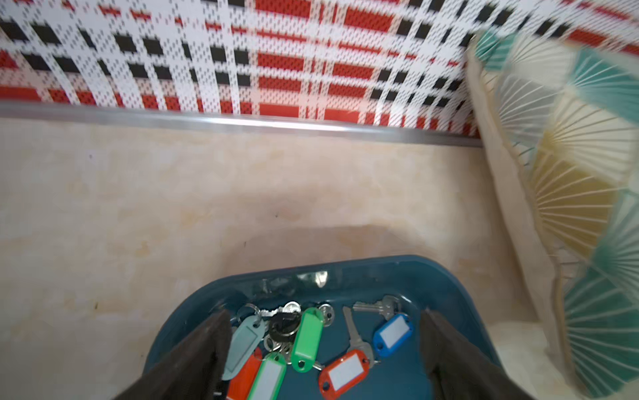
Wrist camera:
shift to point the gripper at the blue tag @ x=391, y=335: 2.7 inches to the right and 5.0 inches down
the grey key @ x=387, y=307 from gripper fingertips: 6.7 inches
the blue tag @ x=391, y=335 forward separation from the fingertips along the gripper's axis: 3.1 inches
